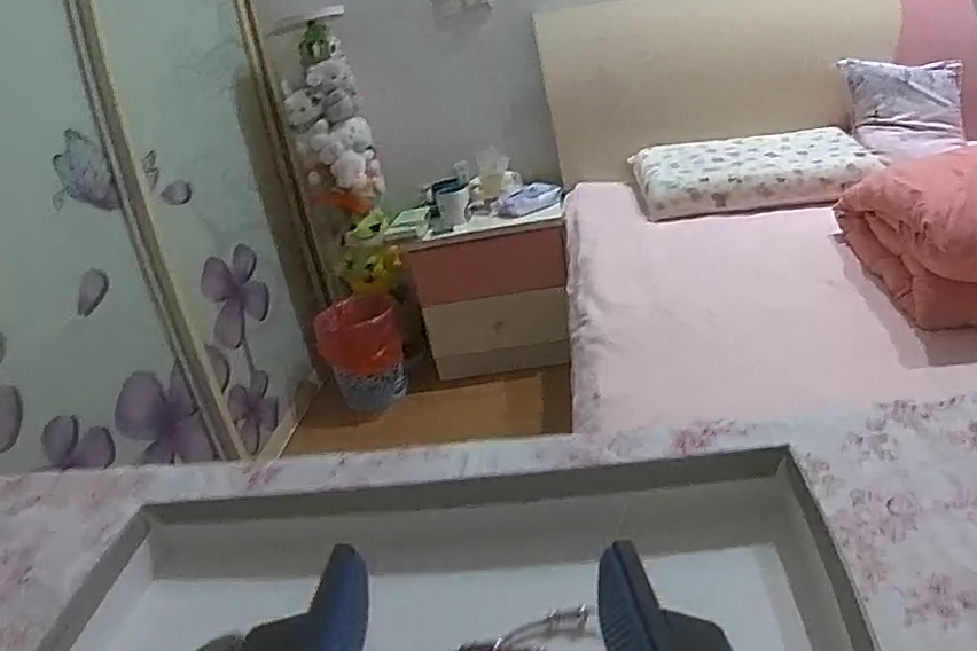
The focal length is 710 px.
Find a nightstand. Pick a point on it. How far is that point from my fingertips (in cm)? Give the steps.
Where the fingertips would meet: pixel (488, 587), depth: about 12.9 cm
Nightstand: pixel (487, 277), depth: about 196.3 cm
Ahead = object depth - fingertip depth = 196.3 - 12.9 = 183.4 cm
Right of the fingertips: about 1.4 cm
Down from the fingertips: about -35.9 cm
Total distance = sqrt(ahead^2 + right^2 + down^2) = sqrt(183.4^2 + 1.4^2 + (-35.9)^2) = 186.9 cm
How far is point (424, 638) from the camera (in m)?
0.273
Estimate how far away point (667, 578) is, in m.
0.275
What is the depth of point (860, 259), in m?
1.246
